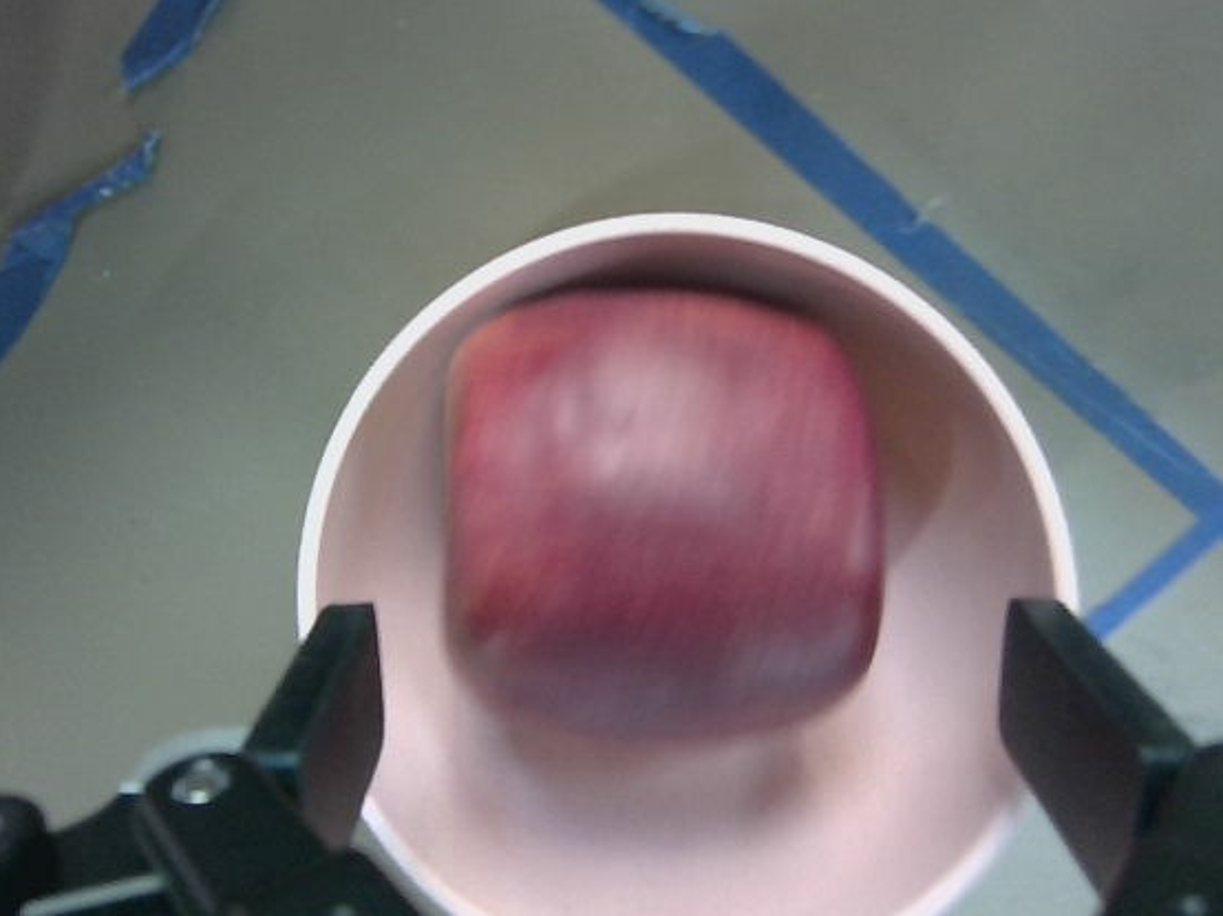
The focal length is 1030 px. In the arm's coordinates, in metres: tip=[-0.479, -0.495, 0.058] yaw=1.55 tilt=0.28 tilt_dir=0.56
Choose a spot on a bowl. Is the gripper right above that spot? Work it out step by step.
Bowl: at (866, 811)
Spot straight below the gripper: (686, 633)
Gap right in the picture ≈ 0.032 m
Gap up in the picture ≈ -0.042 m
Picture right, in the arm's axes = (cos(yaw), sin(yaw)) = (cos(1.55), sin(1.55)) = (0.021, 1.000)
Picture up, in the arm's axes = (-sin(yaw), cos(yaw)) = (-1.000, 0.021)
Move = gap right × picture right + gap up × picture up = 0.032 × (0.021, 1.000) + (-0.042) × (-1.000, 0.021) = (0.043, 0.031) m
Target = tip + move = (-0.479, -0.495) + (0.043, 0.031) = (-0.436, -0.464) m
Distance to move = √(0.043² + 0.031²) = 0.053 m
Lined up (within 0.02 m)? 0.053 ≥ 0.02, so no
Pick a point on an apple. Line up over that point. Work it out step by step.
Apple: at (665, 528)
Spot straight below the gripper: (686, 633)
Gap right in the picture ≈ -0.003 m
Gap up in the picture ≈ 0.020 m
Picture right, in the arm's axes = (cos(yaw), sin(yaw)) = (cos(1.55), sin(1.55)) = (0.021, 1.000)
Picture up, in the arm's axes = (-sin(yaw), cos(yaw)) = (-1.000, 0.021)
Move = gap right × picture right + gap up × picture up = -0.003 × (0.021, 1.000) + 0.020 × (-1.000, 0.021) = (-0.020, -0.003) m
Target = tip + move = (-0.479, -0.495) + (-0.020, -0.003) = (-0.499, -0.498) m
Distance to move = √((-0.020)² + (-0.003)²) = 0.02022 m
Lined up before the move (within 0.02 m)? 0.02022 ≥ 0.02, so no
